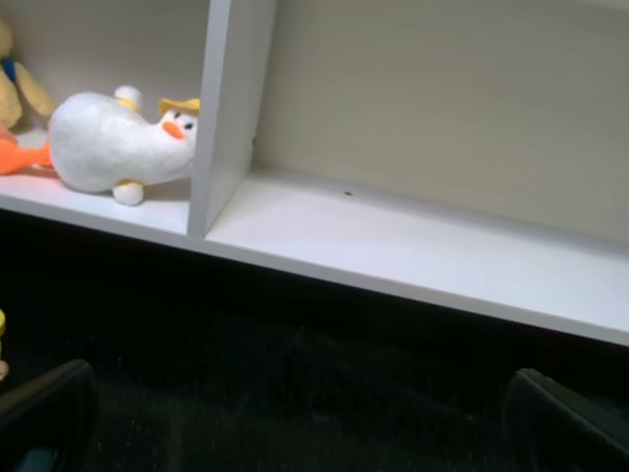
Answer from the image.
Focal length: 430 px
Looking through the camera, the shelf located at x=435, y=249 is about 38 centimetres away.
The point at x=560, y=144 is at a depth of 45 centimetres.
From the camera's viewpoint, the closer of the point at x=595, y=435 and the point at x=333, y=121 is the point at x=595, y=435.
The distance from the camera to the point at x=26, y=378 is 27 centimetres.
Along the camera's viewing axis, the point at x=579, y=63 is 42 centimetres out.
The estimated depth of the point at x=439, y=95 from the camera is 44 centimetres.
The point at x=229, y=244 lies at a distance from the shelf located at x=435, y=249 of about 18 centimetres.
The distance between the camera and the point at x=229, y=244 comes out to 31 centimetres.
